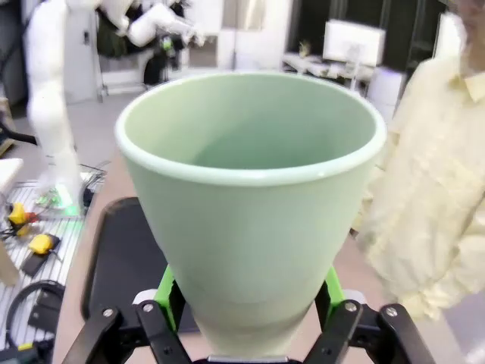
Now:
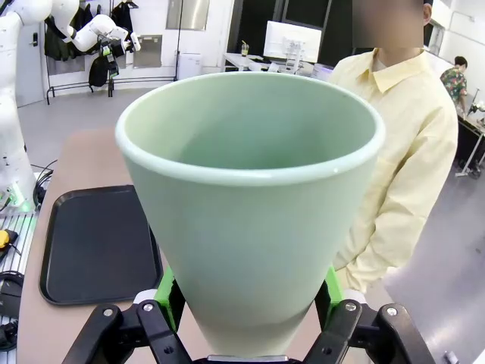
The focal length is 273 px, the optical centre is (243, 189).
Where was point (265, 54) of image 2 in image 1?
[324, 56]
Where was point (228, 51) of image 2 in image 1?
[286, 52]
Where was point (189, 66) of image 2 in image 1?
[246, 67]
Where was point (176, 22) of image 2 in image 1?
[233, 20]
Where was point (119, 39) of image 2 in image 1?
[179, 33]
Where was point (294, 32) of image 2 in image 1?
[353, 34]
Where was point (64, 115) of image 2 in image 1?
[117, 113]
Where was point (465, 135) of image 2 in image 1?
out of view
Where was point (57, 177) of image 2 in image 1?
[107, 180]
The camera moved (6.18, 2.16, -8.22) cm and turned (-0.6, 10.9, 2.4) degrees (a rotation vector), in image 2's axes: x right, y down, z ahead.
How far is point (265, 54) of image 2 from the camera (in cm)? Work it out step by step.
In image 1: (324, 56)
Lens distortion: too large to triangulate
Estimated depth ≈ 280.5 cm
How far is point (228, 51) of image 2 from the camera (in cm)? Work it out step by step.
In image 1: (286, 52)
Lens distortion: too large to triangulate
Estimated depth ≈ 413.0 cm
